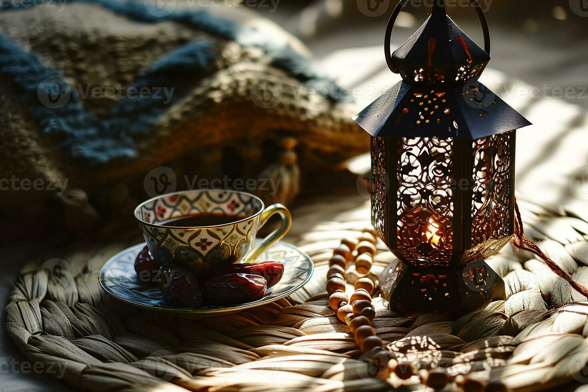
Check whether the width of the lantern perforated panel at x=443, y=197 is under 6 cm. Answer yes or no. No.
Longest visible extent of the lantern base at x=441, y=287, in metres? Approximately 0.080 m.
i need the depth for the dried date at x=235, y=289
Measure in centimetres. Estimated at 57.6 cm.
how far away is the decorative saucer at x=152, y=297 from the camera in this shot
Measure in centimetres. 59.5 cm from the camera.
